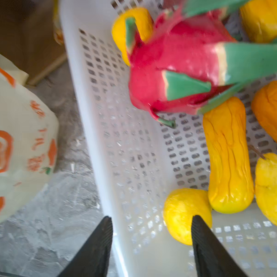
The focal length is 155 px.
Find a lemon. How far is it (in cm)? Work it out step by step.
Pixel: (182, 214)
Edge pixels: (163, 216), (211, 216)
Apparent size = 211 - 163 = 48 px
Actual size ~ 5.3 cm
Depth = focal length * actual size / apparent size = 155 * 5.3 / 48 = 17.1 cm
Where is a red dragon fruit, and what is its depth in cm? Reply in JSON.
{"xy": [180, 67], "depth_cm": 13.2}
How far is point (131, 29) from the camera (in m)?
0.140
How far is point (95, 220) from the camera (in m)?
0.292
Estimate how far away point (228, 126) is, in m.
0.158
